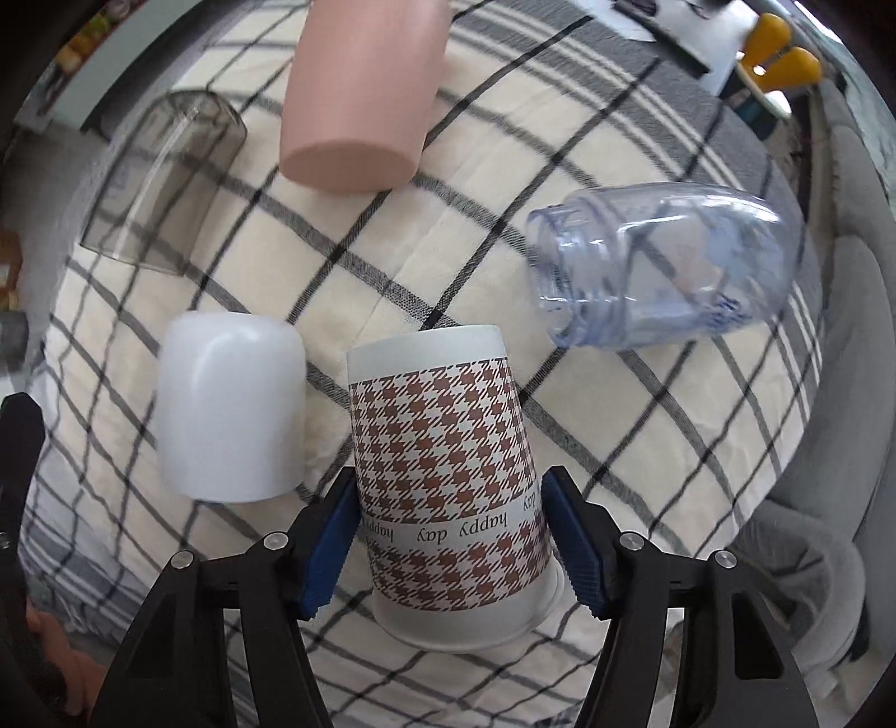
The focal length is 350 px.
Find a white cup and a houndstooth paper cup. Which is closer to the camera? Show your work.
White cup: at (233, 406), depth ≈ 10.2 cm
Houndstooth paper cup: at (448, 481), depth ≈ 8.2 cm
Comparison: 8.2 < 10.2
Answer: houndstooth paper cup
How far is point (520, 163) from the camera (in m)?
0.145
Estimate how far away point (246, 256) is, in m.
0.145
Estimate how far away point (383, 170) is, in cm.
12.1
